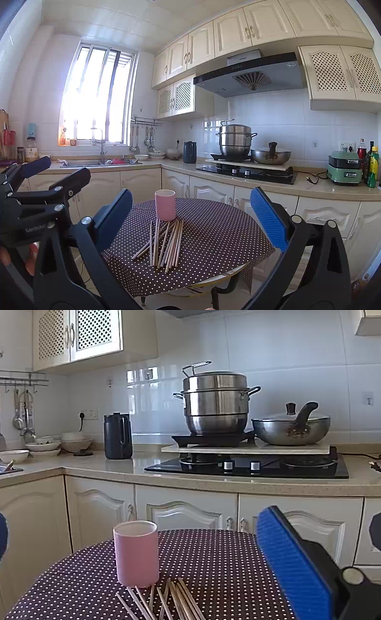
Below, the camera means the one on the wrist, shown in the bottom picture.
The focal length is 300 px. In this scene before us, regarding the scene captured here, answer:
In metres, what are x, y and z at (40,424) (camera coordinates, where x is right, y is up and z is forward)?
(-0.954, 0.249, 1.769)

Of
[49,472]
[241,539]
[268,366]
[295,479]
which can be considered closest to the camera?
[241,539]

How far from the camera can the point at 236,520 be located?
38.58 inches

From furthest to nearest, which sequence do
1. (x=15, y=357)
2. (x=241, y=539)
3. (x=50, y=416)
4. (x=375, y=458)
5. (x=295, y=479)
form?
(x=50, y=416)
(x=15, y=357)
(x=375, y=458)
(x=295, y=479)
(x=241, y=539)

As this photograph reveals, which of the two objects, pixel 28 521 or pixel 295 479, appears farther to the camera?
pixel 28 521

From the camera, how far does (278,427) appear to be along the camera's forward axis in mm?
1034

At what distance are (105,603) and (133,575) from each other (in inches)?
2.90

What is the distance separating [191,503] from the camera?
1041 millimetres

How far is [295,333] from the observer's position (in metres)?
1.288

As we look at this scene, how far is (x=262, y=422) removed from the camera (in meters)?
1.089

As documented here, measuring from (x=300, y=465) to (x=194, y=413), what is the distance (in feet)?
1.534

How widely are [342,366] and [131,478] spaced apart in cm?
105.3

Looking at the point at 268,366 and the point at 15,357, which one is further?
the point at 15,357

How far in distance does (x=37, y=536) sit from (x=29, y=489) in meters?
0.217

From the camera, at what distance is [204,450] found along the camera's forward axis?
112.1 centimetres

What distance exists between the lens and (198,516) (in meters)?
1.042

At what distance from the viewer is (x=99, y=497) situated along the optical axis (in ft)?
4.046

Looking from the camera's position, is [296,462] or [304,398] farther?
[304,398]

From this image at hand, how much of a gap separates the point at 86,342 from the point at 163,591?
1381 millimetres

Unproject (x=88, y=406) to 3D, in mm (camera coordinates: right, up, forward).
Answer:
(-684, 390, 1935)

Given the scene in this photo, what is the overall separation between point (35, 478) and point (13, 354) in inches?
36.31

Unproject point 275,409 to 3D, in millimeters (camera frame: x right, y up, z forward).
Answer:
(416, 252, 1414)

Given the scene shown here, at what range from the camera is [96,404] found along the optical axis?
6.254 ft
